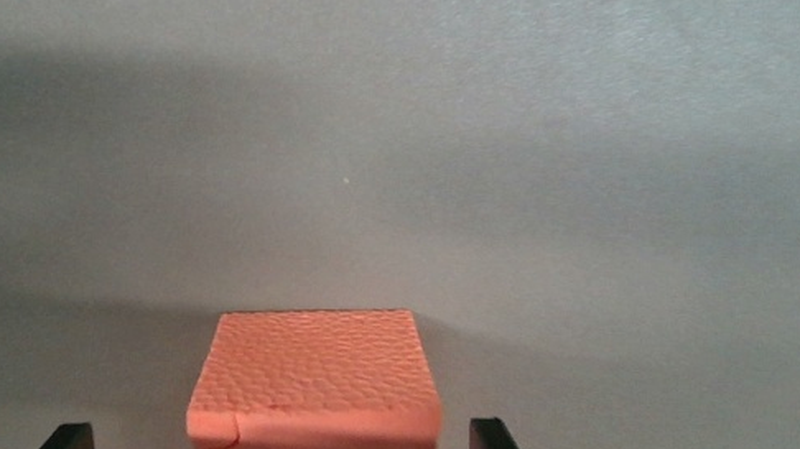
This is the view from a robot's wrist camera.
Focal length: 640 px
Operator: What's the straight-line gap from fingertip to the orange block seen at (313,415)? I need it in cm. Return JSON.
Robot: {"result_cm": 2.5}
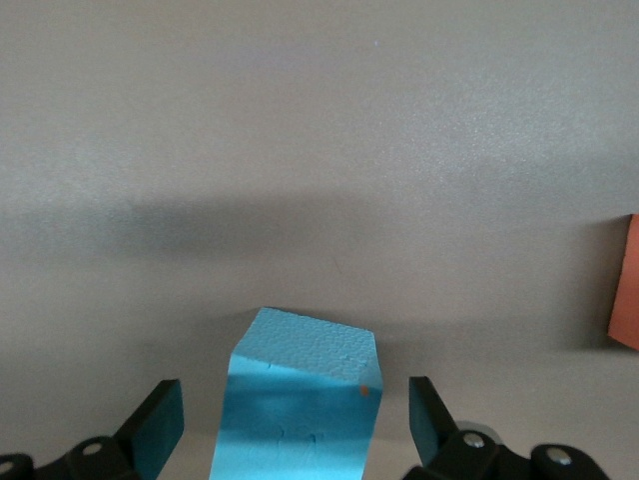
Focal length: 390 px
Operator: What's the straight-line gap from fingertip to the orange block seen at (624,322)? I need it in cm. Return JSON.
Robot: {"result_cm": 15.8}
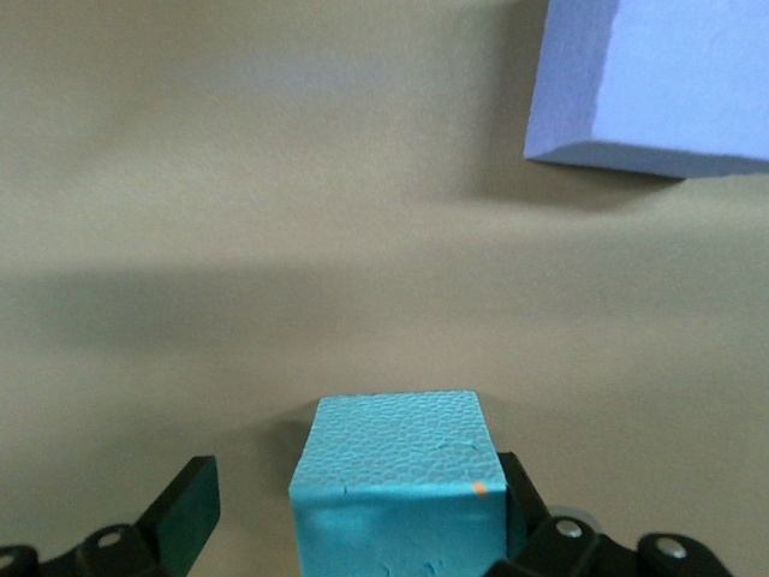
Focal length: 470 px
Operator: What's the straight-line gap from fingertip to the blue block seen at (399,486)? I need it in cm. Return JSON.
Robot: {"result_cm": 4.6}
